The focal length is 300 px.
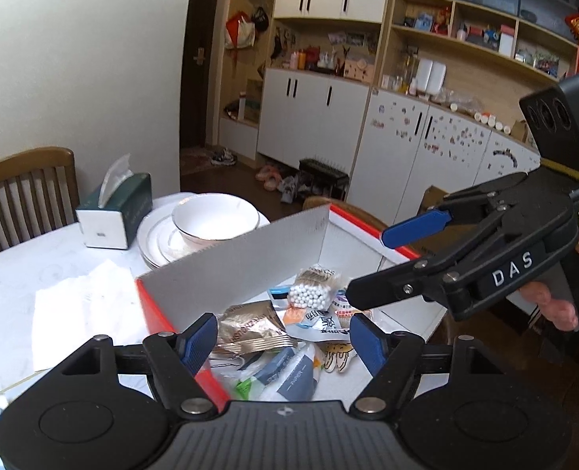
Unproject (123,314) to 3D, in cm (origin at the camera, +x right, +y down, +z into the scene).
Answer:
(-20.7, 9.7, 31.9)

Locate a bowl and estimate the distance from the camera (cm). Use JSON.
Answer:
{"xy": [216, 219], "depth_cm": 41.2}

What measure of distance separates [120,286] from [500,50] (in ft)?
6.638

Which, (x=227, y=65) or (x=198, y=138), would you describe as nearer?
(x=227, y=65)

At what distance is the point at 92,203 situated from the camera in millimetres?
388

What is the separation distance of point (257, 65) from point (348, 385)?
276.8 centimetres

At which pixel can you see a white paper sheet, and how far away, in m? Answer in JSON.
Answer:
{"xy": [86, 308], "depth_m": 0.308}

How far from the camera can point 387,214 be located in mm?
1940

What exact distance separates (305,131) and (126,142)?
145.1 cm

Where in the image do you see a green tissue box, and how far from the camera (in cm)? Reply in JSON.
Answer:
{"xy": [117, 212], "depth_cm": 38.2}

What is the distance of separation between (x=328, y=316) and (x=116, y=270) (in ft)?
0.997

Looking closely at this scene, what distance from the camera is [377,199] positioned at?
195.1 centimetres

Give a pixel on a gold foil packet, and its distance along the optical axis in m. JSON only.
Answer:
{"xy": [252, 328], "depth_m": 0.274}

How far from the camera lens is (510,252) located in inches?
3.47

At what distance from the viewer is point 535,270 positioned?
8.6 centimetres

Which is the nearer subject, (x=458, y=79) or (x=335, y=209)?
(x=335, y=209)

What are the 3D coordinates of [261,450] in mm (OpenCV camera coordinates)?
(-5, 39, 43)

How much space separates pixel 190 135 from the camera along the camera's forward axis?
9.466 ft

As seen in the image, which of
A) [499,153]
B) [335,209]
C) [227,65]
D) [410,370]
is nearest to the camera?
[410,370]

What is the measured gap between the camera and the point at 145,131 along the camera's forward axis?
3.494 ft

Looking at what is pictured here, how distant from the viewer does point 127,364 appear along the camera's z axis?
78 mm
